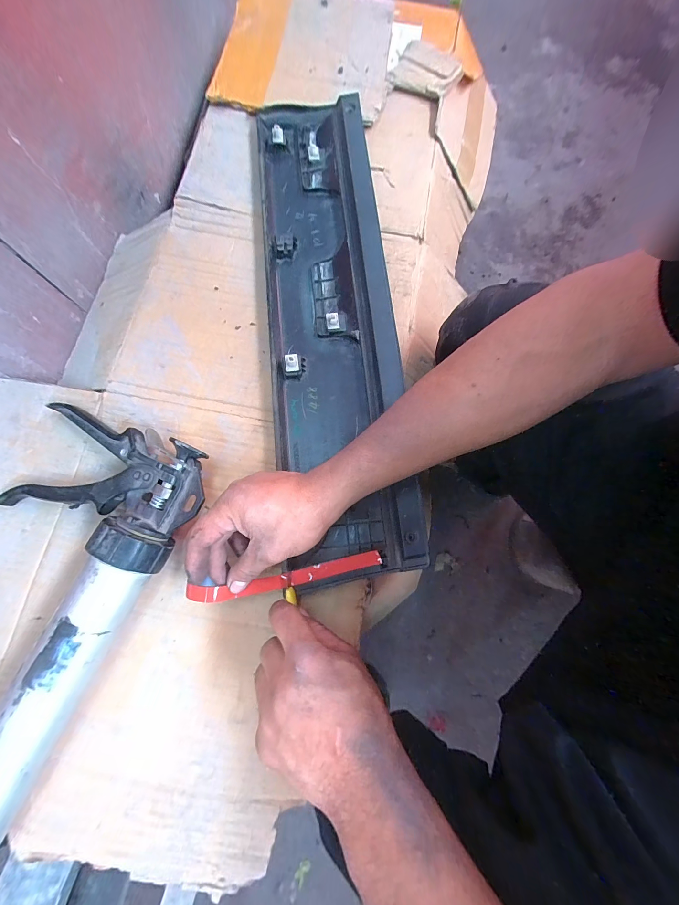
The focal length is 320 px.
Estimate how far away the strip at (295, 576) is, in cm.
29.7
